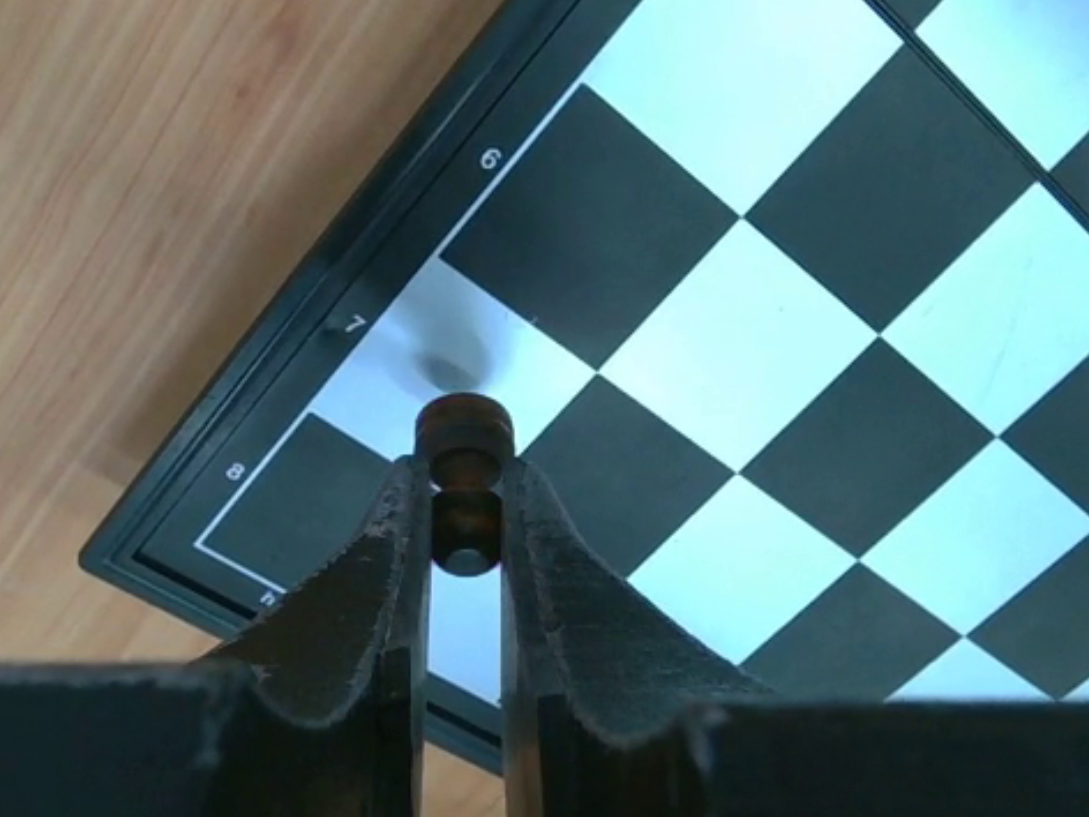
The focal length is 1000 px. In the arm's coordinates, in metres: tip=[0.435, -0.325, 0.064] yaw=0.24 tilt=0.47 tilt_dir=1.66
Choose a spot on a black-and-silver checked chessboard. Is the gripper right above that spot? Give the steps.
Black-and-silver checked chessboard: pixel (898, 204)
Spot straight below the gripper: (459, 397)
Gap right in the image ≈ 0.071 m
Gap up in the image ≈ 0.035 m
Image right, in the arm's axes = (cos(yaw), sin(yaw)) = (cos(0.24), sin(0.24)) = (0.971, 0.238)
Image up, in the arm's axes = (-sin(yaw), cos(yaw)) = (-0.238, 0.971)
Move = gap right * image right + gap up * image up = 0.071 * (0.971, 0.238) + 0.035 * (-0.238, 0.971) = (0.061, 0.051) m
Goal = tip + move = (0.435, -0.325) + (0.061, 0.051) = (0.496, -0.274) m
Distance to move = sqrt(0.061^2 + 0.051^2) = 0.080 m
Lined up (within 0.02 m)? 0.080 >= 0.02, so no
